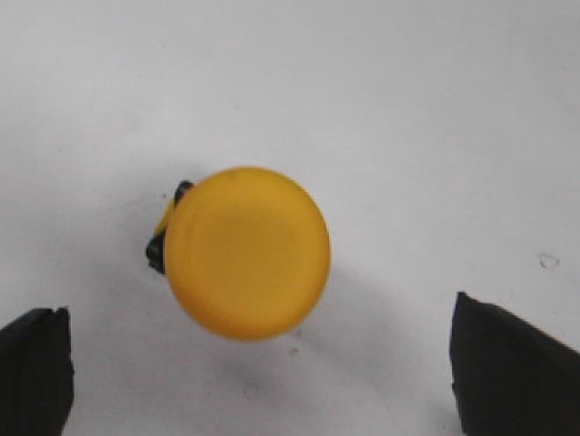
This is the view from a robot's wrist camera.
Say how far the surface at <164, 179> is from the yellow button at <250, 252>.
[A] 156 millimetres [B] 299 millimetres [C] 81 millimetres
=> [C]
distance from camera to the yellow button at <250, 252>?
[A] 256 millimetres [B] 128 millimetres
=> [B]
Nearer to camera: the surface at <171, 247>, or the surface at <265, 20>?
[A] the surface at <265, 20> [B] the surface at <171, 247>
=> [B]
